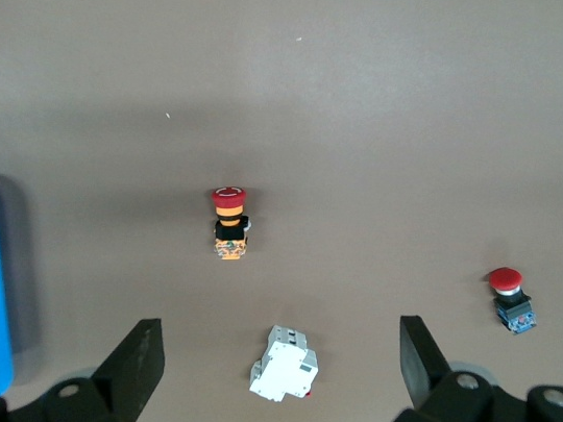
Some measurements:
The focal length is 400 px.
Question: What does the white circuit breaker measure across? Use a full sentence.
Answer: From the image, the width of the white circuit breaker is estimated at 69 mm.

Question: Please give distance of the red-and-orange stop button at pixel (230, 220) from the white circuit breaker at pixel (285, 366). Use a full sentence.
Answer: The Euclidean distance from the red-and-orange stop button at pixel (230, 220) to the white circuit breaker measures 192 mm.

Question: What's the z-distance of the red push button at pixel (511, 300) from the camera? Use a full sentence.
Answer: From the viewpoint of this photo, the red push button at pixel (511, 300) is 500 mm away.

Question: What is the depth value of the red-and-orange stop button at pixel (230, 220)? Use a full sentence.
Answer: The distance from the camera to the red-and-orange stop button at pixel (230, 220) is 448 mm.

